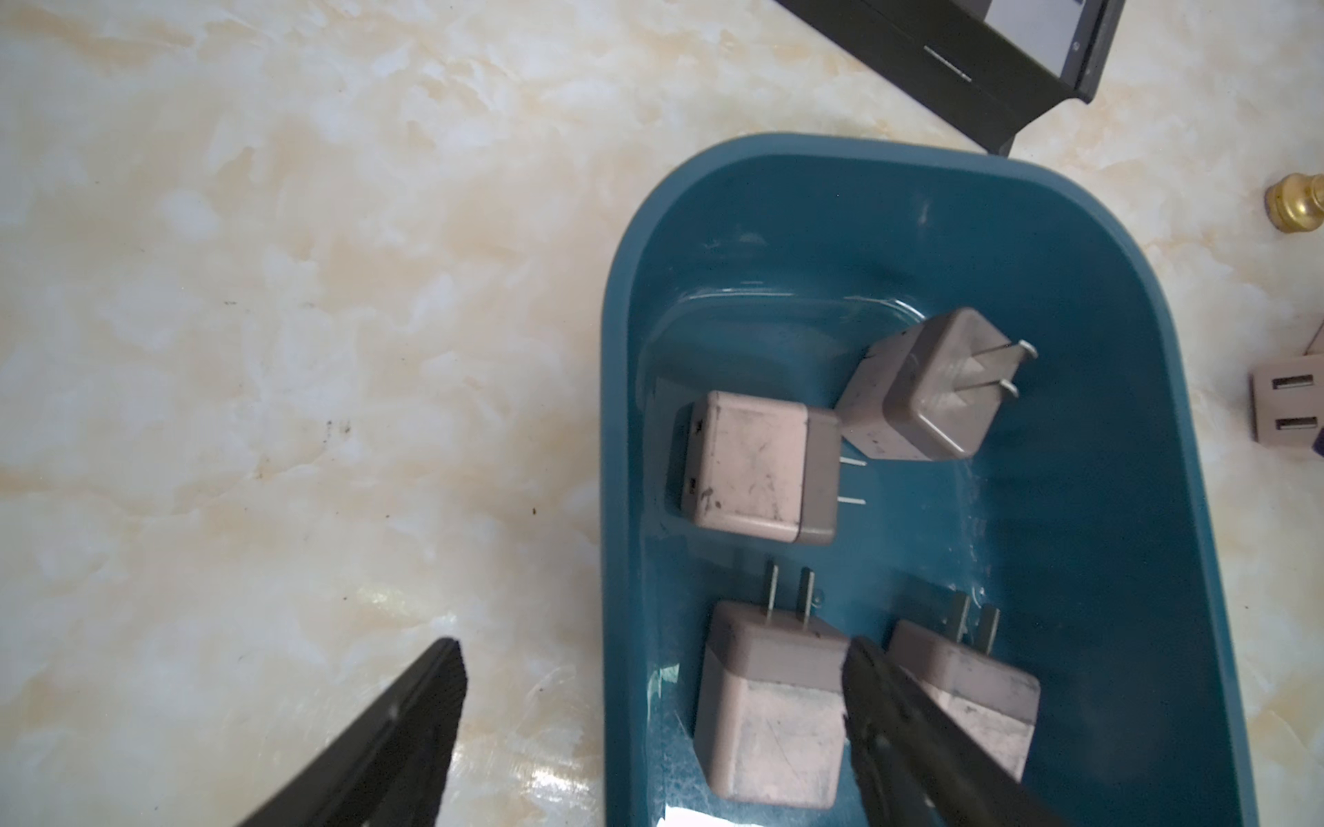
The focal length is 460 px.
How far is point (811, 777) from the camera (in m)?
0.13
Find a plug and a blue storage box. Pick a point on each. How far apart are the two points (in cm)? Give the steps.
Plug: at (765, 460), depth ≈ 14.3 cm
Blue storage box: at (797, 245), depth ≈ 15.8 cm
Gap in the image plane ≈ 6.8 cm
Depth gap = 15.8 - 14.3 = 1.5 cm
Straight-line distance = sqrt(gap in the image plane^2 + depth gap^2) = sqrt(6.8^2 + 1.5^2) = 7.0 cm
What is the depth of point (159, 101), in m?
0.15
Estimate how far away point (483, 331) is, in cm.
15.8
